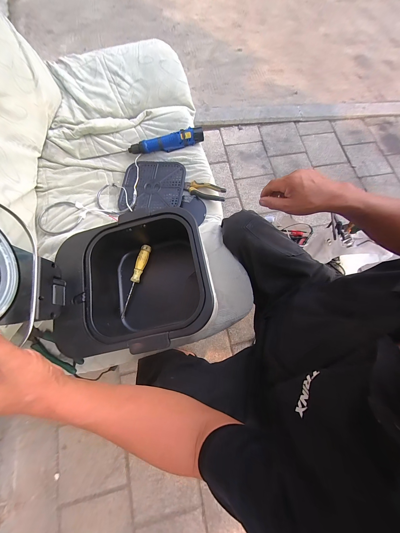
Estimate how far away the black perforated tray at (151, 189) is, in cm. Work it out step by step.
Opposite edges: (122, 185), (184, 185)
Actual span across the line of sight ≈ 21.4 cm
Span in the image = 184 − 122 = 62 px
Focal length ≈ 200 px
Depth = focal length × actual span / span in the image = 200 × 21.4 / 62 = 69.0 cm
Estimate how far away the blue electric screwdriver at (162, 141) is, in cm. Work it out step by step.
Opposite edges: (129, 152), (203, 132)
Actual span across the line of sight ≈ 27.3 cm
Span in the image = √((203 − 129)² + (152 − 132)²) = 77 px
Depth = focal length × actual span / span in the image = 200 × 27.3 / 77 = 70.9 cm
